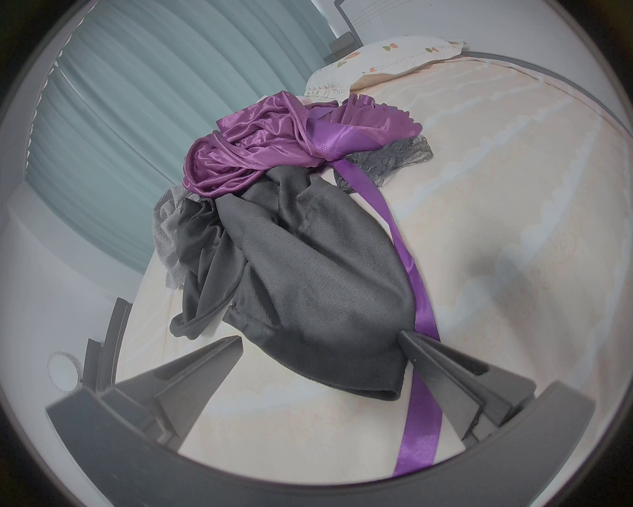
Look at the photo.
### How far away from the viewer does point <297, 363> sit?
Around 9.3 centimetres

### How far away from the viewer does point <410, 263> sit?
Around 9.3 centimetres

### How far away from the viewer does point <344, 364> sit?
Around 8.3 centimetres

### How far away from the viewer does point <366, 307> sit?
Around 8.8 centimetres

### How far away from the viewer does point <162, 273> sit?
Around 43.4 centimetres

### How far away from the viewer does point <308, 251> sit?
Around 11.3 centimetres

